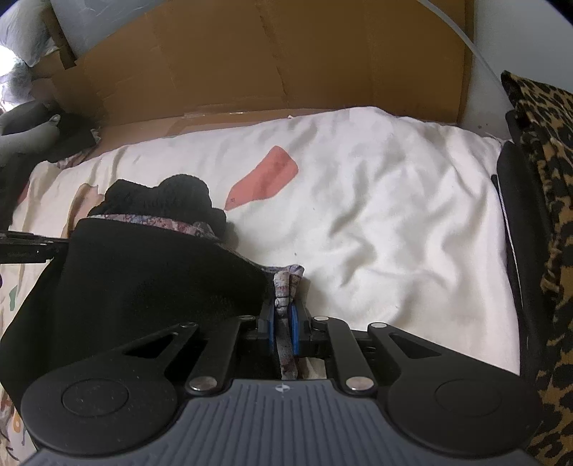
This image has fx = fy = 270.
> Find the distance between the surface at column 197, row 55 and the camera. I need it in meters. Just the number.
0.308
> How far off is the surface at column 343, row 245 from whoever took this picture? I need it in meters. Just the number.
0.185
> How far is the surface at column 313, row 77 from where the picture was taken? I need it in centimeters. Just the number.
28.4
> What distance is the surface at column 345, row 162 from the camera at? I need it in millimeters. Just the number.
224
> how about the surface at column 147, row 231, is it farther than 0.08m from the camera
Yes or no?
yes
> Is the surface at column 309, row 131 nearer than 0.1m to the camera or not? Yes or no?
no
